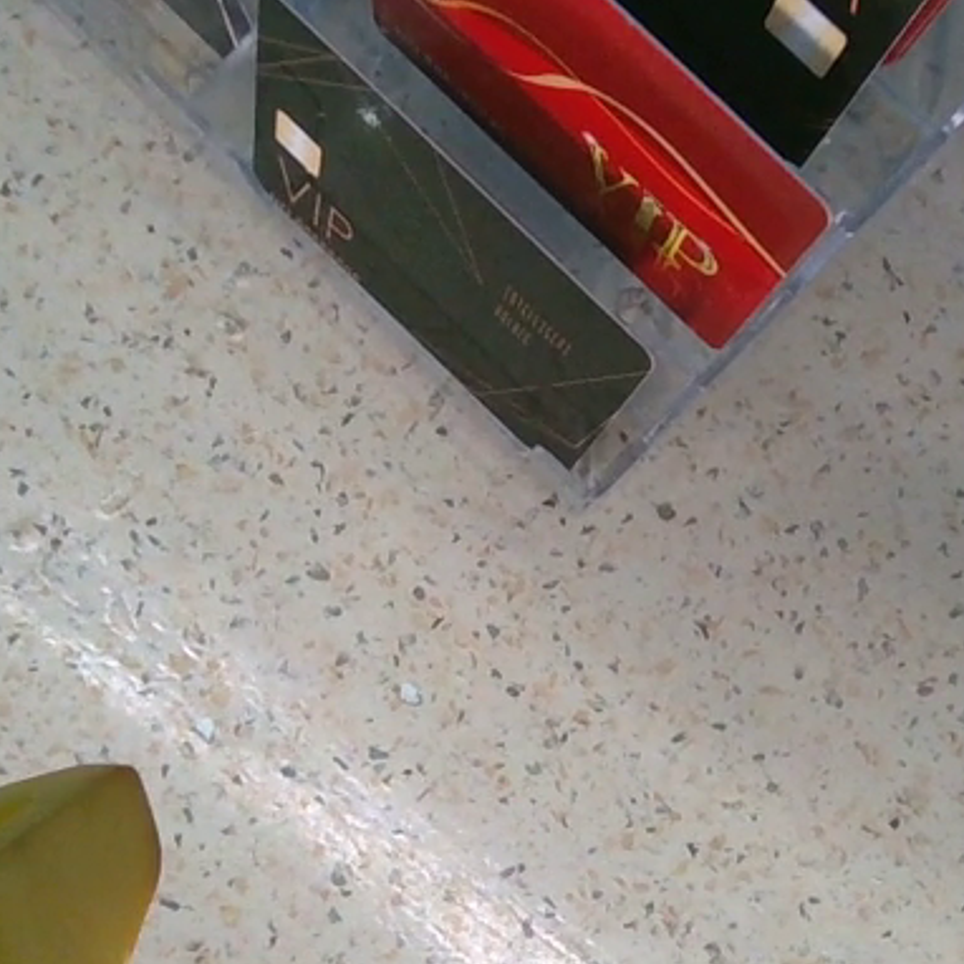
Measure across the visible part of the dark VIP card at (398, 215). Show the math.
Physical size ≈ 8.4 cm
Opposite edges: (258, 81), (609, 419)
Size in pixels = sqrt((609 - 258)^2 + (419 - 81)^2) = 487 px
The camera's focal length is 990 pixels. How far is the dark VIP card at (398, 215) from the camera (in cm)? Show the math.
Distance = focal length * physical size / size in pixels = 990 * 8.4 / 487 = 17.1 cm
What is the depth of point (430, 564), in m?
0.20
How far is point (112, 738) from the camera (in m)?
0.20
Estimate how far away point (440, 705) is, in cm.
19.7
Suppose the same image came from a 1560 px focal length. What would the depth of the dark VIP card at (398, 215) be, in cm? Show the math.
Distance = focal length * physical size / size in pixels = 1560 * 8.4 / 487 = 26.9 cm
